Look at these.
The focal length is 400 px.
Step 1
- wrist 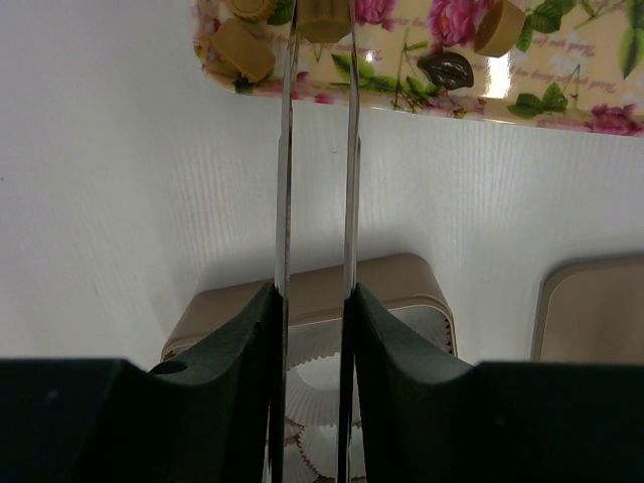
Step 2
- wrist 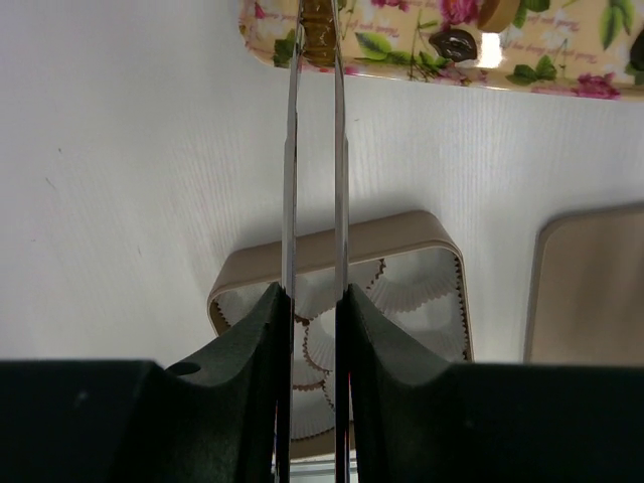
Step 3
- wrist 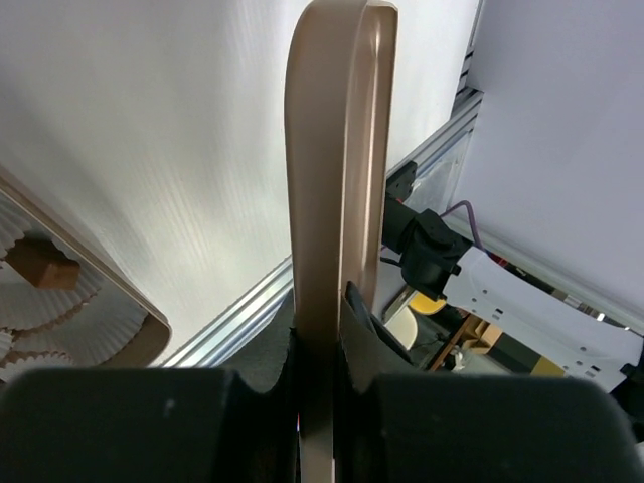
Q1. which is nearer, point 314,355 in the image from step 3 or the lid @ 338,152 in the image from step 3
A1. the lid @ 338,152 in the image from step 3

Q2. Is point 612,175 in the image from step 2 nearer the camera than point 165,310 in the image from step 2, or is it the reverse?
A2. point 612,175 in the image from step 2

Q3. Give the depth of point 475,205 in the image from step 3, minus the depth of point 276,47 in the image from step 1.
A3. 612 mm

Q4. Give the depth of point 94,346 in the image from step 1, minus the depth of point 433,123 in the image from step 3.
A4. -264 mm

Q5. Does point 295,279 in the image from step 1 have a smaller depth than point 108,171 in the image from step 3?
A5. no

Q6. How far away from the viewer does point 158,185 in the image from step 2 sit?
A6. 299 mm

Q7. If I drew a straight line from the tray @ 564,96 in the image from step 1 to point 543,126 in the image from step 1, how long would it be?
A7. 26 mm

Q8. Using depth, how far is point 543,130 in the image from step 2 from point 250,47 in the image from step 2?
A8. 212 mm

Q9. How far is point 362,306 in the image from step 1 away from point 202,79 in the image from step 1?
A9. 180 mm

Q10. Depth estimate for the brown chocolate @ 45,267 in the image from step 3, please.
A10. 202 mm

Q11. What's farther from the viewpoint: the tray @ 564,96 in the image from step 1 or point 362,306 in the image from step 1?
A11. the tray @ 564,96 in the image from step 1

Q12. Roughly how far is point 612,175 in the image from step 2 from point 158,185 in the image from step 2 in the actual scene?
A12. 345 mm

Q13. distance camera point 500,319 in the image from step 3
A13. 449 mm

